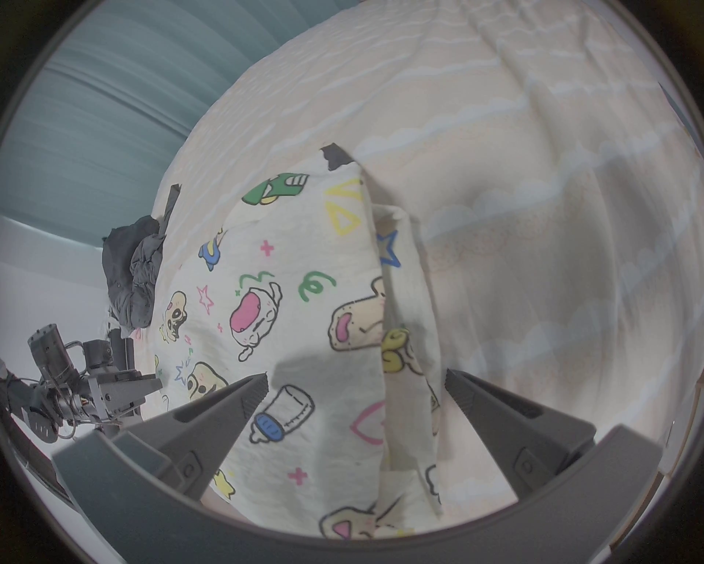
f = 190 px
Is point [185, 343] located more distant from the camera compared to point [413, 338]? (Y/N) Answer: Y.
Find the distance between point [461, 325] and the camera. In inches, please. Answer: 3.4 in.
Measure point [496, 329] to point [300, 229], straight line. In inches, please. Answer: 4.6 in.
